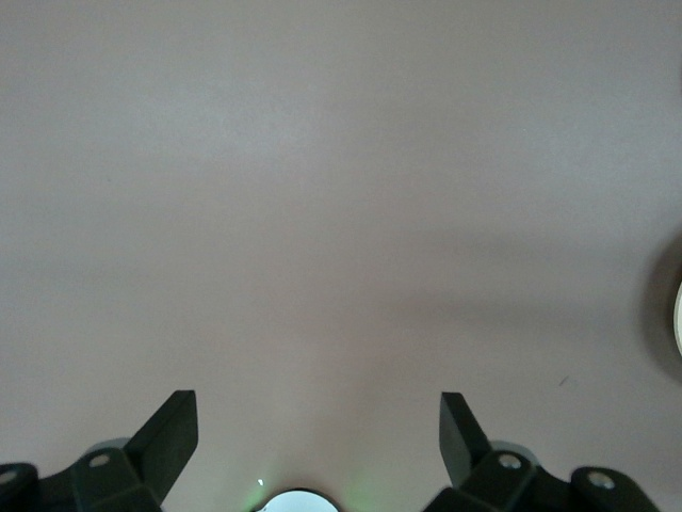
What is the distance between the spot at pixel x=68, y=250 and the spot at pixel x=603, y=405, measured point to point? (Unit: cm) Use a full sentence.
Answer: The distance from the spot at pixel x=68, y=250 to the spot at pixel x=603, y=405 is 86.1 centimetres.
Calculate the distance from the spot at pixel x=245, y=46 to the spot at pixel x=99, y=260. (Unit: cm) Use a full sentence.
Answer: Measured point to point, the spot at pixel x=245, y=46 and the spot at pixel x=99, y=260 are 38.7 centimetres apart.
Can you tell how far the spot at pixel x=245, y=46 is from the camera? (Unit: cm) Use a full sentence.
Answer: The camera depth at the spot at pixel x=245, y=46 is 55.7 centimetres.
